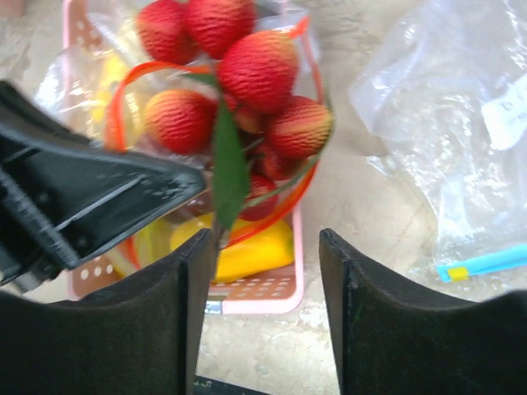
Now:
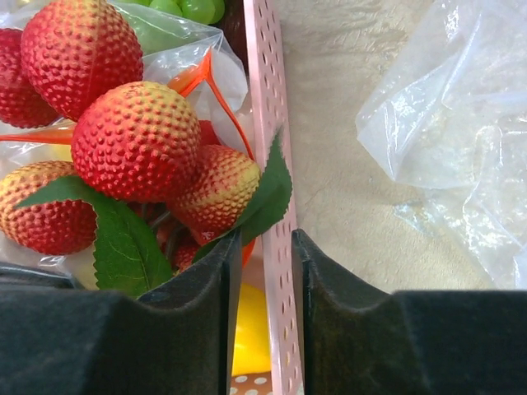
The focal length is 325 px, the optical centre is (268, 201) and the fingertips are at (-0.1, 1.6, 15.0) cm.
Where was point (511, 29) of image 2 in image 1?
[444, 42]
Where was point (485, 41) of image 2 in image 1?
[428, 48]
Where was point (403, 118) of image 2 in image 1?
[378, 93]
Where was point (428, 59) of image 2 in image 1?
[393, 56]
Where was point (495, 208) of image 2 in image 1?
[430, 155]
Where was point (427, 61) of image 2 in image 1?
[393, 58]
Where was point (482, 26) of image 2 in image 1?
[427, 39]
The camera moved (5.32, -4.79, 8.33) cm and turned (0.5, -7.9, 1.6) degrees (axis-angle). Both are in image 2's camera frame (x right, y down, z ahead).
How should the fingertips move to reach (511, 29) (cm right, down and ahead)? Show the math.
In image 1: (444, 42)
Lens distortion: too large to triangulate
Estimated depth ≈ 17.5 cm
Right of the camera ≈ 13.3 cm
Down from the camera ≈ -9.5 cm
Offset = (right, down, depth) − fingertips = (13.3, -9.5, 17.5) − (-0.1, 1.6, 15.0) = (13.4, -11.1, 2.5) cm
Would the fingertips close on that exact spot? no
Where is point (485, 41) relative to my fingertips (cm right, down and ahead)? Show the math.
In image 1: (428, 48)
Lens distortion: small
Corrected for the turn = (428, 48) rotated by (-0.5, 7.9, -1.6) degrees = (482, 34)
Shift in y = 34 − 41 = -7 px, too small to triangulate
Estimated depth ≈ 17.5 cm
Right of the camera ≈ 11.9 cm
Down from the camera ≈ -8.8 cm
Offset = (right, down, depth) − fingertips = (11.9, -8.8, 17.5) − (-0.1, 1.6, 15.0) = (12.0, -10.4, 2.5) cm
Would the fingertips close on that exact spot? no
